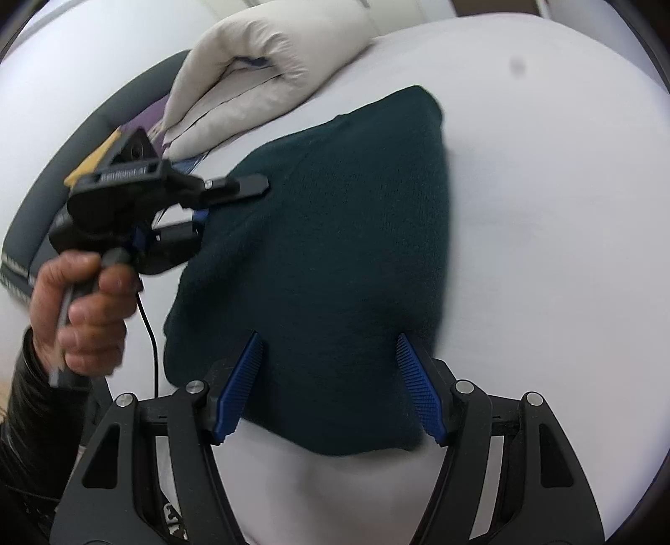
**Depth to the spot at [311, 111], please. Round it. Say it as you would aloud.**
Forty-eight centimetres

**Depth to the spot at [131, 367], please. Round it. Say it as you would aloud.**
Twenty-nine centimetres

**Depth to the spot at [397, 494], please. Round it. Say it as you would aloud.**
Ten centimetres

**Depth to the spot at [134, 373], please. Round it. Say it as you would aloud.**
Twenty-eight centimetres

